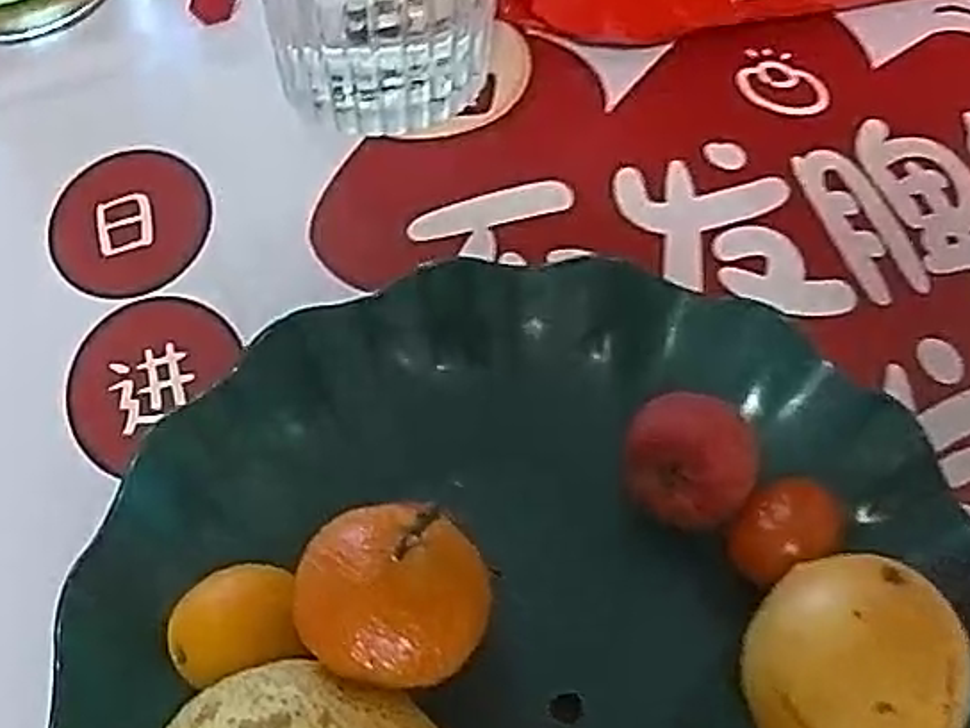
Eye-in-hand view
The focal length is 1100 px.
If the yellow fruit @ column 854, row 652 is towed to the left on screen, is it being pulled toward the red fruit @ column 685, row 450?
Yes

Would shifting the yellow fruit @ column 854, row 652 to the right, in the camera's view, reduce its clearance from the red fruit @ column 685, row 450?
No

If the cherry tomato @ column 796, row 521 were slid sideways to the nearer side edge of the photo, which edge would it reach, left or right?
Right

